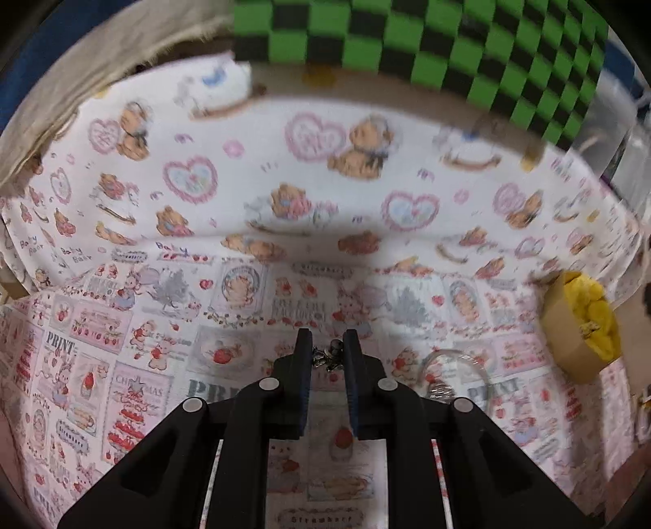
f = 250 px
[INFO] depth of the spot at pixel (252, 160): 11.5 centimetres
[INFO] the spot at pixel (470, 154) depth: 10.9 centimetres
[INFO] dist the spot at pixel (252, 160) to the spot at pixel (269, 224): 4.3 centimetres
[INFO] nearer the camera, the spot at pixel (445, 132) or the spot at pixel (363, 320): The spot at pixel (445, 132)
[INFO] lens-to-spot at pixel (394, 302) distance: 17.3 centimetres
